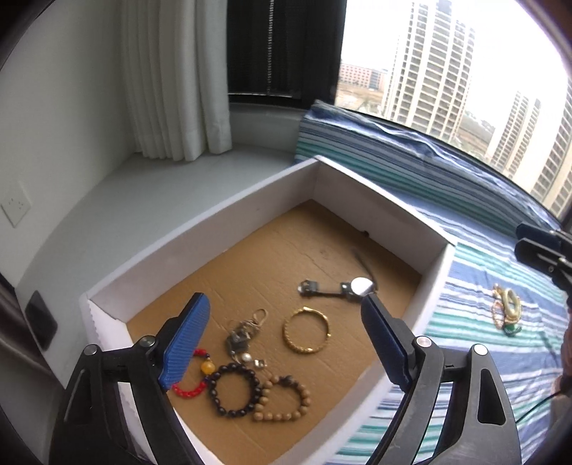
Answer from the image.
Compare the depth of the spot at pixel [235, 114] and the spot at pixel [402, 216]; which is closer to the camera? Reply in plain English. Depth-wise, of the spot at pixel [235, 114] and the spot at pixel [402, 216], the nearer is the spot at pixel [402, 216].
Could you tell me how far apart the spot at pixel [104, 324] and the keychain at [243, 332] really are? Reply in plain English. A string stretched from the spot at pixel [104, 324] to the keychain at [243, 332] would measure 192 millimeters.
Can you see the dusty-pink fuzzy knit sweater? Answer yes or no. No
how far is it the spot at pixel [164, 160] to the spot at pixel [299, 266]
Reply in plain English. The distance separating the spot at pixel [164, 160] and the spot at pixel [299, 266] is roughly 556 millimeters.
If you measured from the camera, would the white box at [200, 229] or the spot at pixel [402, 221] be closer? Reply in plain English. Weighing the white box at [200, 229] against the spot at pixel [402, 221] for camera distance, the nearer is the white box at [200, 229].
